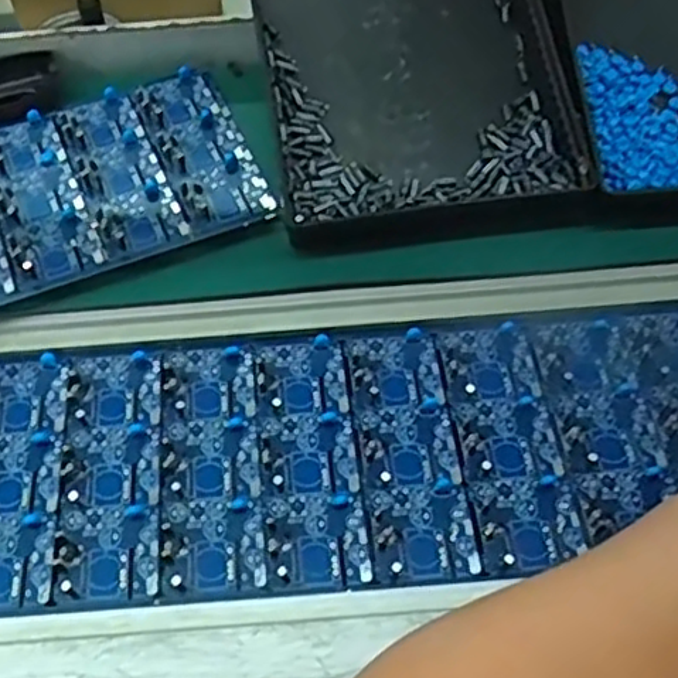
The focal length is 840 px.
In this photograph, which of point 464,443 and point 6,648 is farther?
point 464,443

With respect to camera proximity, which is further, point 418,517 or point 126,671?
point 418,517

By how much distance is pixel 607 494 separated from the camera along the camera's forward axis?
1.369 feet

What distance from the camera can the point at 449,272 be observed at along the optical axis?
0.467 m

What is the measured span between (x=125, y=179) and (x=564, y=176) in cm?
25.1

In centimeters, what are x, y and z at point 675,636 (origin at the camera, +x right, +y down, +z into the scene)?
(12.2, 10.7, 32.7)

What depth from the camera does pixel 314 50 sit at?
20.21 inches

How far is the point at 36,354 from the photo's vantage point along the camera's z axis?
1.453 ft

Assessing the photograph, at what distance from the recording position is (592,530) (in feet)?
1.333

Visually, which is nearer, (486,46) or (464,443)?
(464,443)

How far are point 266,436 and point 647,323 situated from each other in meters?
0.215

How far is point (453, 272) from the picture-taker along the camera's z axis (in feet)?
1.532

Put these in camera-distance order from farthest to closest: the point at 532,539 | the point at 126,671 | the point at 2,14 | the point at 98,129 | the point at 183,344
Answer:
the point at 2,14 > the point at 98,129 > the point at 183,344 > the point at 532,539 > the point at 126,671

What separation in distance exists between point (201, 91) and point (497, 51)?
189 millimetres

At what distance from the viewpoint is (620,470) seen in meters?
0.425

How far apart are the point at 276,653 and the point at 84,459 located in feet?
0.441

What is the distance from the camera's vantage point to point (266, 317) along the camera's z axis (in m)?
0.462

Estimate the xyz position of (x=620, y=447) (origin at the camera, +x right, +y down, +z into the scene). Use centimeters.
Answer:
(13.7, 5.3, 43.2)

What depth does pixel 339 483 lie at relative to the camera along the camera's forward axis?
416 millimetres

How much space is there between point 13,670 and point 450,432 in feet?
0.747

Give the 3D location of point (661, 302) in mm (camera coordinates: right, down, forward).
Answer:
(175, -21, 475)

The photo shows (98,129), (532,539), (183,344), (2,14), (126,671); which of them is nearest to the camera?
(126,671)

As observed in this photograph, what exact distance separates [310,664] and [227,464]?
0.336ft
